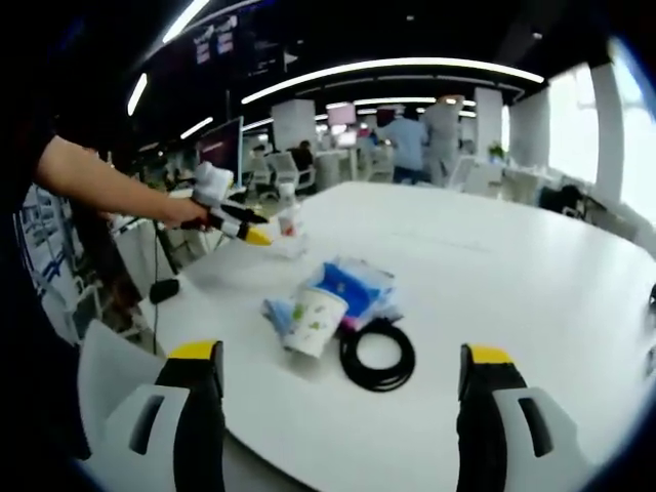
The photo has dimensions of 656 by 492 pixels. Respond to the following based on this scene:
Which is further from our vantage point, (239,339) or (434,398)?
(239,339)

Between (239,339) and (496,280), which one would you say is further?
(496,280)

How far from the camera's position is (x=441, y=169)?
2.310m

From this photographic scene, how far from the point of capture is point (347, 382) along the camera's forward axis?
238 mm

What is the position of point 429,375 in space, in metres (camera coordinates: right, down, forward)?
(0.120, 0.163, 0.229)

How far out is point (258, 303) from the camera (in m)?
0.385

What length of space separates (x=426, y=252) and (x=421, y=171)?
2350 millimetres

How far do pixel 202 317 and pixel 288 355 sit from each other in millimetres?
206

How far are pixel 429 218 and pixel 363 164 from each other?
3.726 m

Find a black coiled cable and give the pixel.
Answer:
(377, 355)

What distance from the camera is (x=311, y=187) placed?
336.6cm

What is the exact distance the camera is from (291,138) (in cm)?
511.0

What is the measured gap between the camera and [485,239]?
519 millimetres

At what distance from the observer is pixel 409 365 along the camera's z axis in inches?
9.58

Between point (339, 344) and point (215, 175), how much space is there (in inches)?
13.89

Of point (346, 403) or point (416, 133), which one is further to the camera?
point (416, 133)

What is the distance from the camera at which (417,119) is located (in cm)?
218.7

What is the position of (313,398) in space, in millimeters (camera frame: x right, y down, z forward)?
(-30, 183, 222)
